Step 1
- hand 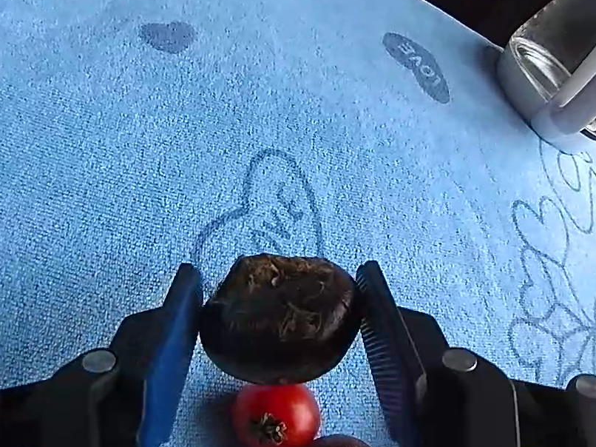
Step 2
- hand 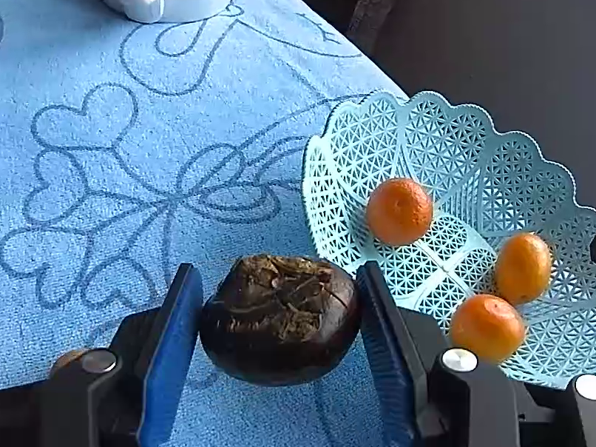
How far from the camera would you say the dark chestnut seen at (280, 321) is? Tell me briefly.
Depth: 9.7 centimeters.
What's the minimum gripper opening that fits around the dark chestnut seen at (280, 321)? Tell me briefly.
Maybe 3.8 centimeters.
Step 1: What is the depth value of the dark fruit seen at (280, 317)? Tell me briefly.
Looks like 9.9 centimeters.
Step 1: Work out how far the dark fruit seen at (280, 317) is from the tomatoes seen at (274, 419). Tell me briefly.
4.7 centimeters or so.
